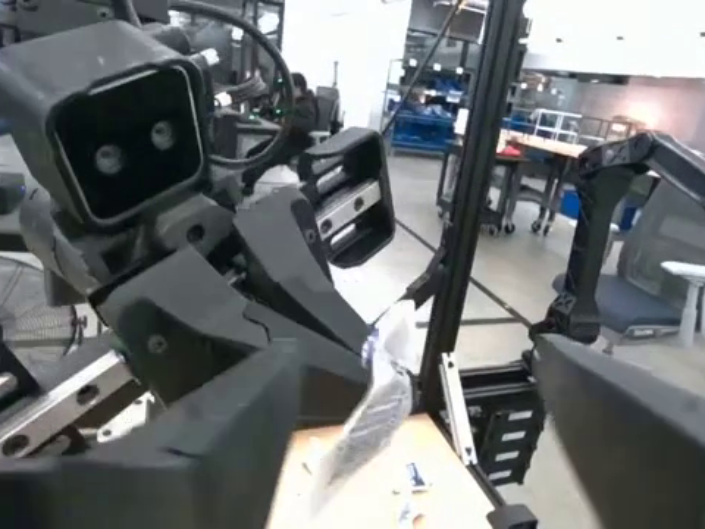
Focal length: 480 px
[request] Is the point at [526, 425] more in the foreground than the point at [398, 266]?
[reply] yes
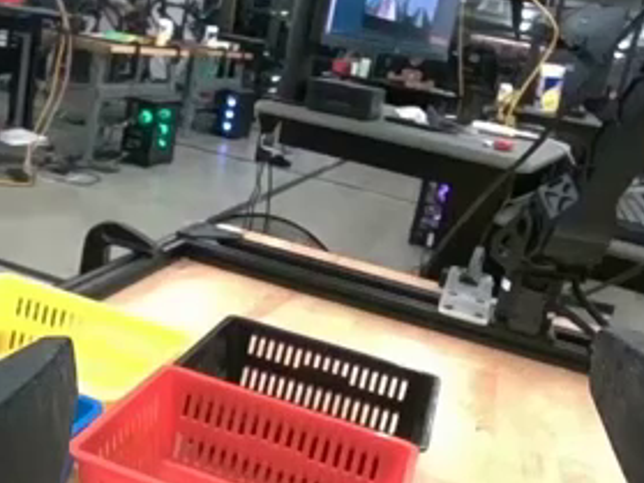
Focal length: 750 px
[request] Is the point at [45, 211] more in the foreground than the point at [79, 169]?
[reply] yes
